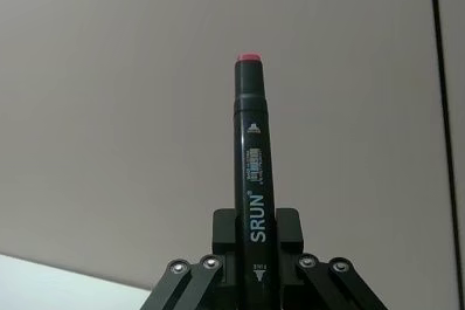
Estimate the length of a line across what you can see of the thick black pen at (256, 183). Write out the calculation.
Actual size ≈ 1.3 cm
Edge pixels: (235, 185), (273, 183)
Apparent size = √((273 − 235)² + (185 − 183)²) = 38 px
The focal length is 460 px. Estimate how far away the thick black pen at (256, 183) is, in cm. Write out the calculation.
Distance = focal length × actual size / apparent size = 460 × 1.3 / 38 = 15.7 cm
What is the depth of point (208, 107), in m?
0.44
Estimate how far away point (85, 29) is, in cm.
50.6
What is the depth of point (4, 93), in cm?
62.3
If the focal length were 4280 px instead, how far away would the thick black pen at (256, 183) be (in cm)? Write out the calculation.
Distance = focal length × actual size / apparent size = 4280 × 1.3 / 38 = 146.4 cm
